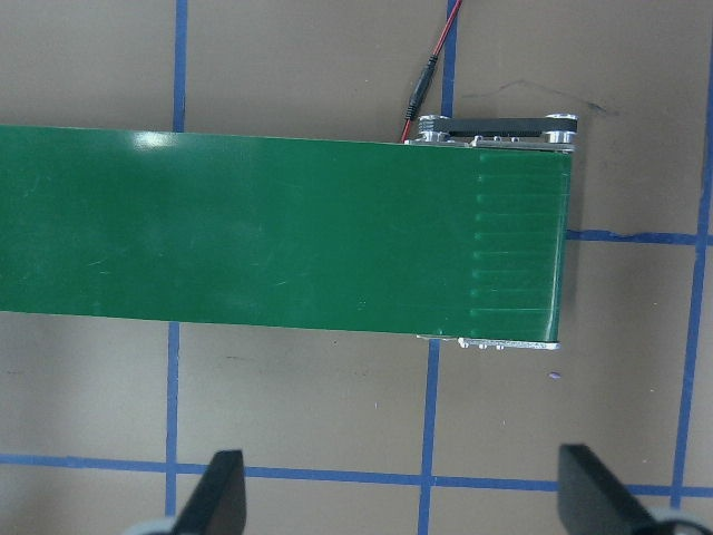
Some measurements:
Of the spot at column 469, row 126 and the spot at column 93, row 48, the spot at column 469, row 126 is higher.
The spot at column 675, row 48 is 0 centimeters above the tabletop.
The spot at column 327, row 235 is 7 centimeters above the tabletop.
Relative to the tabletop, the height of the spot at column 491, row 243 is 7 centimeters.
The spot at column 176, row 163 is 7 centimeters above the tabletop.
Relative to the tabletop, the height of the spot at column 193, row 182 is 7 centimeters.
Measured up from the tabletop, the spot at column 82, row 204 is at 7 centimeters.
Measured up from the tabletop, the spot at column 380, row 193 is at 7 centimeters.
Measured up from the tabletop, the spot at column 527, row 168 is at 7 centimeters.
